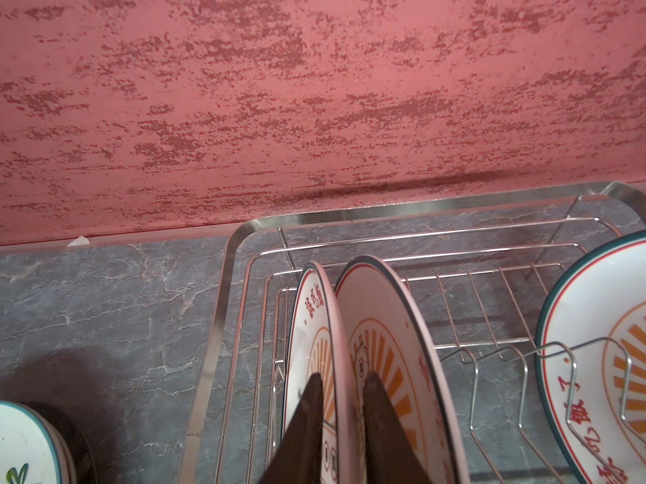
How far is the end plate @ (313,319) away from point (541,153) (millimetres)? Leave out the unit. 311
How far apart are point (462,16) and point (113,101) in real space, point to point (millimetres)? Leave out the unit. 291
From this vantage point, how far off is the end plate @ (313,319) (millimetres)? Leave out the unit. 176
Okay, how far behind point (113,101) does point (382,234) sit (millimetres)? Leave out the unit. 78
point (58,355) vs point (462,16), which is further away point (58,355)
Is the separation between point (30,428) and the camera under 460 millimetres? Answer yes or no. yes
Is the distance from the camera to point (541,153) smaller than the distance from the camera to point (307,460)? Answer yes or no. no
